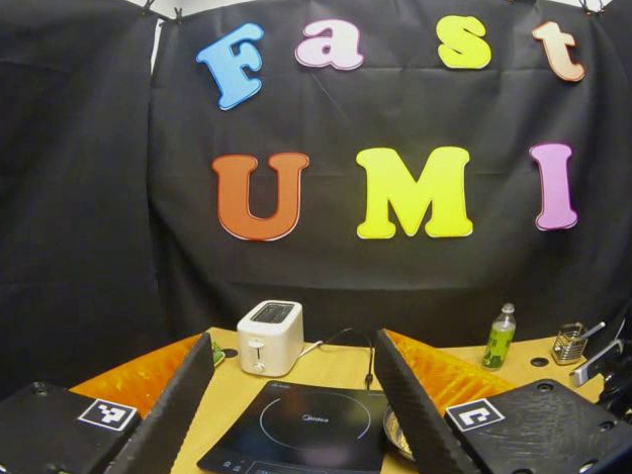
- What's the length of the vector from the point at (480, 283) to the point at (77, 379)? I need it in metres. Return JSON.
- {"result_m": 1.370}
- Measure the straight-line distance from the point at (266, 32) to the point at (132, 380). I need it in metres. Return JSON.
- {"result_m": 1.257}
- What's the camera depth reading for the point at (186, 246)? I need it in metres. Return JSON.
- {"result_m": 1.089}
- does the point at (266, 32) sit closer to the lens than the point at (132, 380) does
Return JSON.
- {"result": false}
- Need the farther of the point at (416, 325) and the point at (247, 427) from the camera. Return JSON.
- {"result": "point at (416, 325)"}
- i need the depth for the point at (480, 283)
I need it in metres. Return JSON.
- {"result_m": 0.916}
